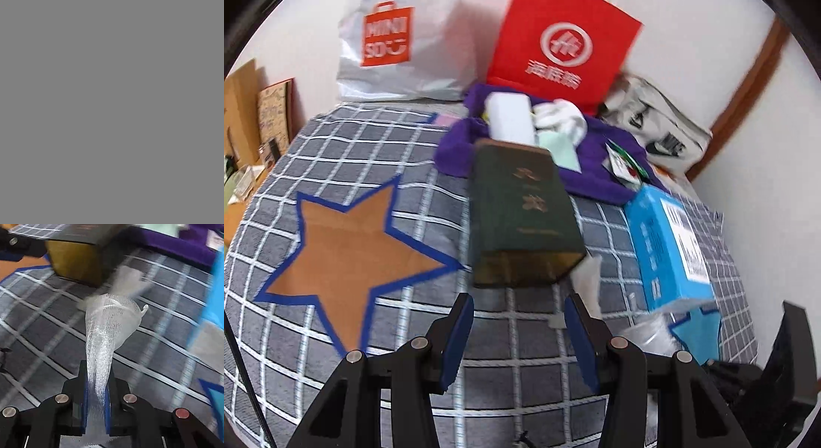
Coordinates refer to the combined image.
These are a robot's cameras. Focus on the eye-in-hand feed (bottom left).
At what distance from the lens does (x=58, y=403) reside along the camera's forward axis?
0.074 meters

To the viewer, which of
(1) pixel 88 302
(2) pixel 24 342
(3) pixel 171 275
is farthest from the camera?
(3) pixel 171 275

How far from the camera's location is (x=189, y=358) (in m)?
0.152

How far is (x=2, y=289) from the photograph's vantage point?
0.684ft

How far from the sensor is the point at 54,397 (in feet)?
0.257

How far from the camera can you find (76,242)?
0.159 meters

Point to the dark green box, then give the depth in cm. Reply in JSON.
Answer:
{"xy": [89, 246], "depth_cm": 15.7}

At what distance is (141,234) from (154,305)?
5.25 inches

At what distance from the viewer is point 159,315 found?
181 mm

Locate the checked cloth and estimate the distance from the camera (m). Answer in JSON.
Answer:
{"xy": [27, 333], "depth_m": 0.168}

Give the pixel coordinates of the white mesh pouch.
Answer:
(110,325)

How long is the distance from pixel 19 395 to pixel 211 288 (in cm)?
20.6

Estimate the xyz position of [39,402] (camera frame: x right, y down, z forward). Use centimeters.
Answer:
(-6.2, 6.0, 13.3)

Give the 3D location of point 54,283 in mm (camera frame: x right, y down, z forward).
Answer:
(-77, -70, 210)

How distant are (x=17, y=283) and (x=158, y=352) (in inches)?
8.41

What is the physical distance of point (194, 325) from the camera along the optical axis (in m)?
0.173

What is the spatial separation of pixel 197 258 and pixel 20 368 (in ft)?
0.901

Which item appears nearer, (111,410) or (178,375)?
(111,410)

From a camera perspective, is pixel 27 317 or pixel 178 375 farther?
pixel 27 317

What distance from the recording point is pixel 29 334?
0.168 metres
